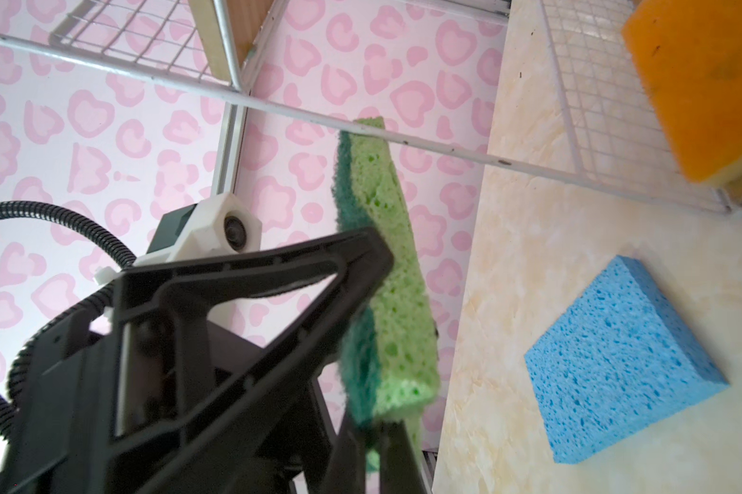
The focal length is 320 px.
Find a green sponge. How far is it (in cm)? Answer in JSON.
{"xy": [389, 371], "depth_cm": 7.6}
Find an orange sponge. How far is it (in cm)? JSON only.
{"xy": [726, 34], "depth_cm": 14.2}
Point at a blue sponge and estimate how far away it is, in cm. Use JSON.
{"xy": [621, 367], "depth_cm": 18.4}
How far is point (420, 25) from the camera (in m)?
0.55
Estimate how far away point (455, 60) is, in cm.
55.3
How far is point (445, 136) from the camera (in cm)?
55.6
